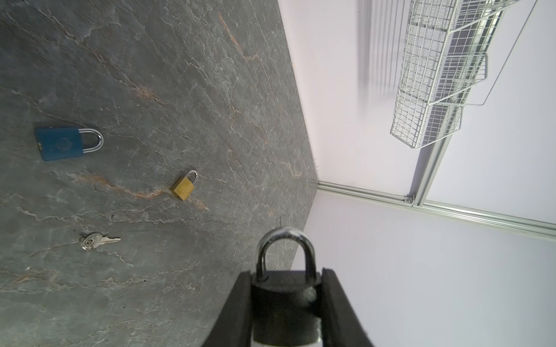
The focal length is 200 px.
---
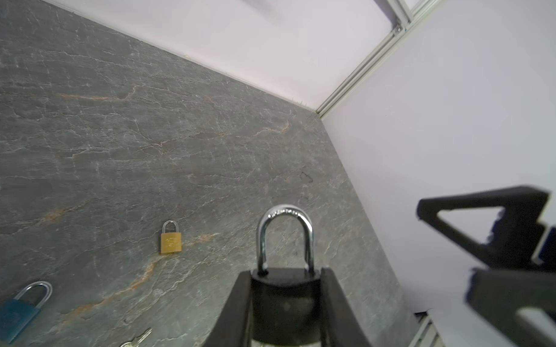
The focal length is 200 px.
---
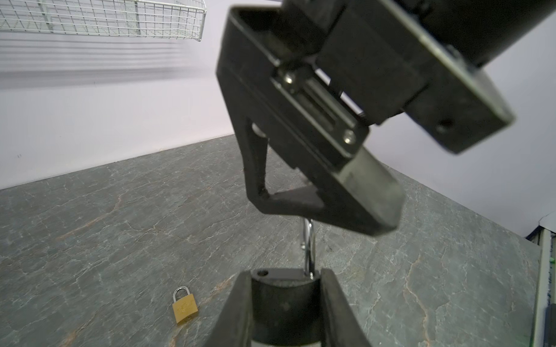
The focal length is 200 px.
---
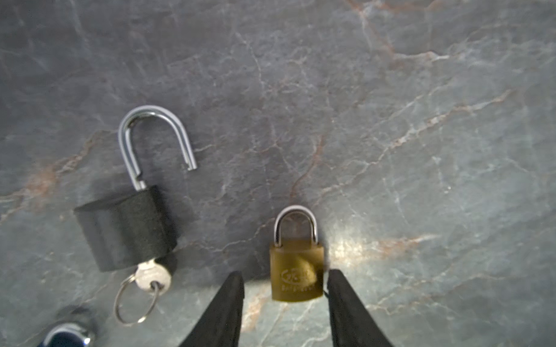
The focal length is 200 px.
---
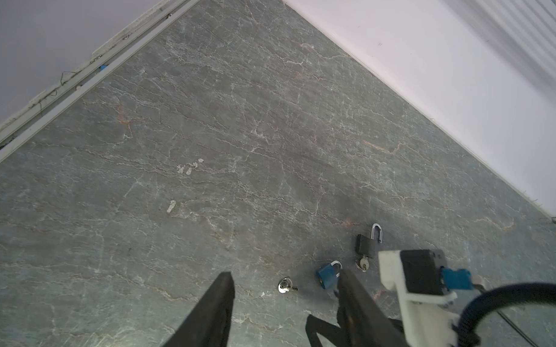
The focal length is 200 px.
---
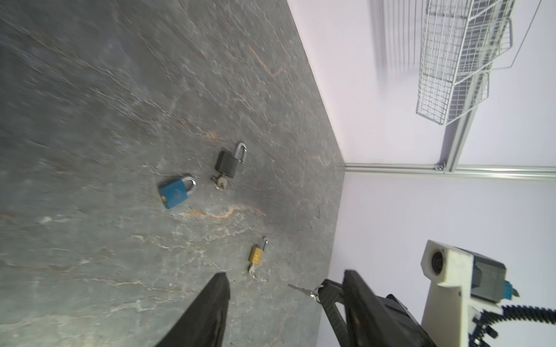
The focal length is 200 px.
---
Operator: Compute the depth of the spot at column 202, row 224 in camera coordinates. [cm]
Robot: 28.0
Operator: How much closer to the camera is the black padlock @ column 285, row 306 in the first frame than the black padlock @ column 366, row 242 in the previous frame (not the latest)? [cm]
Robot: 26.6
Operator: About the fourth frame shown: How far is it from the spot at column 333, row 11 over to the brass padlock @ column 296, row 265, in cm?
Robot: 10.2
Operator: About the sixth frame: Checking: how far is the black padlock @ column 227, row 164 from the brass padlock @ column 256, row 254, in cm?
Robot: 16.9
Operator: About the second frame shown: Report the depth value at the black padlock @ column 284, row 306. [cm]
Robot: 7.4
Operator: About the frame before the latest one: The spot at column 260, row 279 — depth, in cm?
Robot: 27.9
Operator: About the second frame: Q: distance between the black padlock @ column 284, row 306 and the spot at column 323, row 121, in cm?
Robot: 83.2
